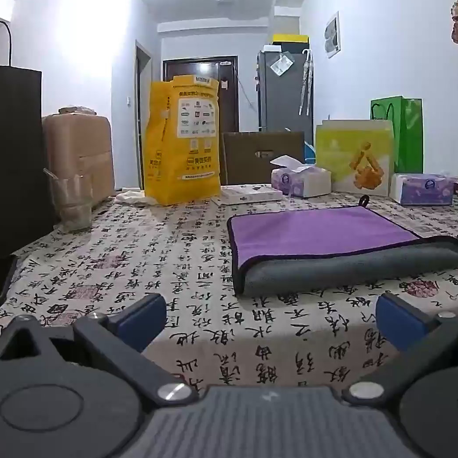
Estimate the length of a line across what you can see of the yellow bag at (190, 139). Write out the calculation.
Actual span ≈ 19.1 cm
Opposite edges: (144, 140), (219, 139)
Span in the image = √((219 − 144)² + (140 − 139)²) = 75 px
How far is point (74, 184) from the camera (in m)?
0.55
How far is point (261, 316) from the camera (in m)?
0.29
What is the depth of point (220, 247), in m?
0.47
